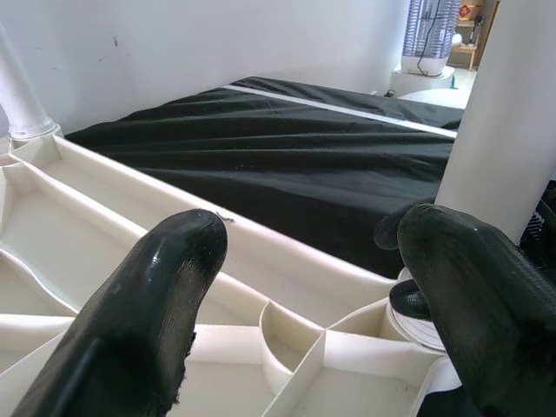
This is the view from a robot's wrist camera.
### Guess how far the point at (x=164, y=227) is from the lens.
~79 mm

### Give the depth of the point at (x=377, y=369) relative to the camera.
~187 mm

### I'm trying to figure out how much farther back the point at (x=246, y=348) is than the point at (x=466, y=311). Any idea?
~124 mm

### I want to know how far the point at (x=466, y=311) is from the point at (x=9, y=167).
~440 mm

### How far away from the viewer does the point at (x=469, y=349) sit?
~69 mm

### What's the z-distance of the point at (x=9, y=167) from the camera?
~364 mm

